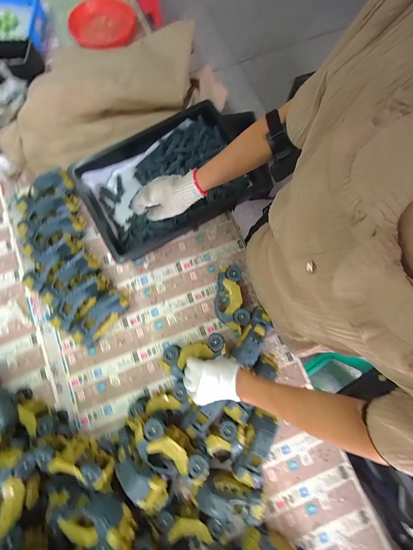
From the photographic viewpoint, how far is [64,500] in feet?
1.51

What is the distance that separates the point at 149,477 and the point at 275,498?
316mm

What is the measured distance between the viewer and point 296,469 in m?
0.53

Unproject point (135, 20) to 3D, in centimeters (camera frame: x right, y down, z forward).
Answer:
(-22.7, -81.5, 71.5)

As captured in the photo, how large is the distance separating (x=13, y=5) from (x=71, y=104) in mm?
474

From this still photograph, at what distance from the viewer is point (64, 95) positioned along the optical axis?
0.62 metres

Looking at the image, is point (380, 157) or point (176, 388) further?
point (176, 388)

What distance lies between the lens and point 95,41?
0.70m

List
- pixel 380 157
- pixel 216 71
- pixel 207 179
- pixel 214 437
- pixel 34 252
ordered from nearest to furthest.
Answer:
1. pixel 380 157
2. pixel 207 179
3. pixel 214 437
4. pixel 34 252
5. pixel 216 71

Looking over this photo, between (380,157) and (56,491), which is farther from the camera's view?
(56,491)

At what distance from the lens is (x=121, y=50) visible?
2.207 feet

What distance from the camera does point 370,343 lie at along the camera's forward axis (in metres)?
0.17

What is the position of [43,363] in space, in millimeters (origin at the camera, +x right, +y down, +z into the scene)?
(-427, 233, 586)

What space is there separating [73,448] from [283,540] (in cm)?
50.8

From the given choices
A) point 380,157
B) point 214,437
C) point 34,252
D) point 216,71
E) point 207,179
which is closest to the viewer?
point 380,157

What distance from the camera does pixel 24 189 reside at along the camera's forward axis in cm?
65.7

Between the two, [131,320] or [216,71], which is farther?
[216,71]

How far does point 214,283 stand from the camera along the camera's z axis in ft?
2.05

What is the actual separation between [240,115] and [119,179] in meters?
1.03

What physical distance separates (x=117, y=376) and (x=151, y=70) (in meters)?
0.90

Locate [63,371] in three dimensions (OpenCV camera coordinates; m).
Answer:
(-0.372, 0.252, 0.581)

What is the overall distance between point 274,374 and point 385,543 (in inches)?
18.41

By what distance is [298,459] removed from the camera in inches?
21.35
